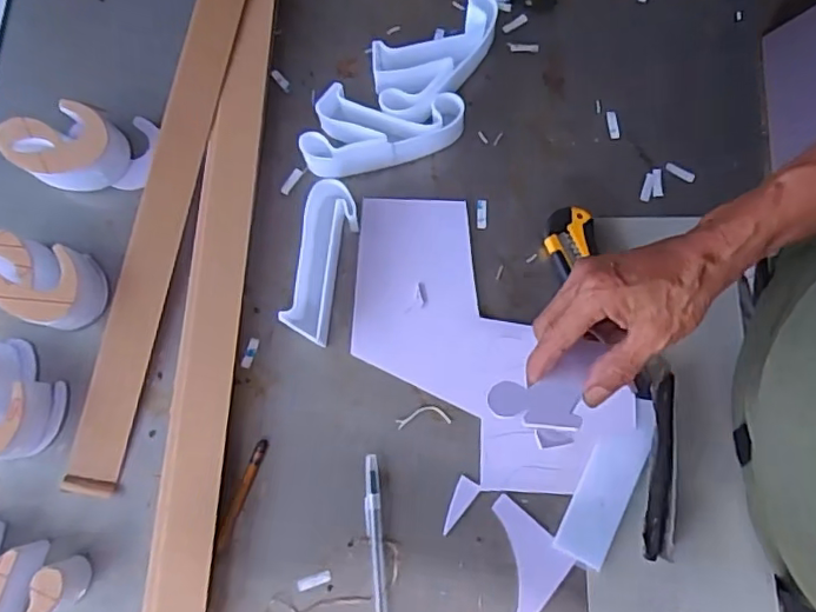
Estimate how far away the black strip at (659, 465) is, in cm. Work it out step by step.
Edge pixels: (666, 370), (655, 561)
Physical size ≈ 14.6 cm
Size in pixels = √((666 - 655)² + (561 - 370)²) = 191 px
Focal length ≈ 650 px
Distance = focal length × physical size / size in pixels = 650 × 14.6 / 191 = 49.7 cm
